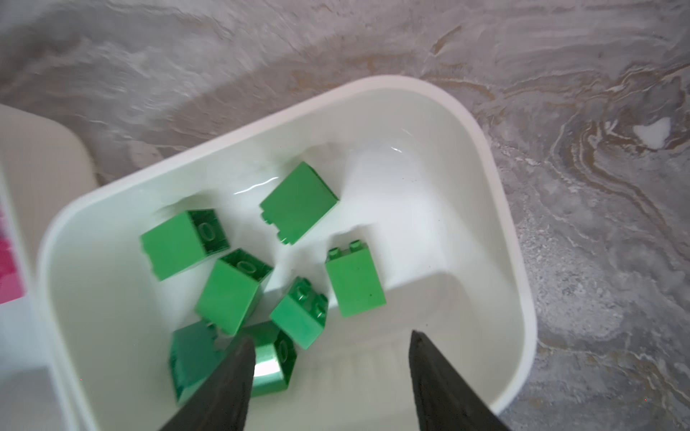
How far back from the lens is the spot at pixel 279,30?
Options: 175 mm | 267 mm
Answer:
175 mm
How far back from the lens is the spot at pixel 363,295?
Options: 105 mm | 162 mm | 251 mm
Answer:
162 mm
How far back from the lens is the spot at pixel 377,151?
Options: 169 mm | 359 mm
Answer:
169 mm
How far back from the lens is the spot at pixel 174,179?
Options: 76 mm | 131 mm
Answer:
131 mm
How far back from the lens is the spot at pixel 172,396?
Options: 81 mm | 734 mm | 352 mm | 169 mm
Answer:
169 mm
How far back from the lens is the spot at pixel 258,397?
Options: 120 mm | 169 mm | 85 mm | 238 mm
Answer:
169 mm
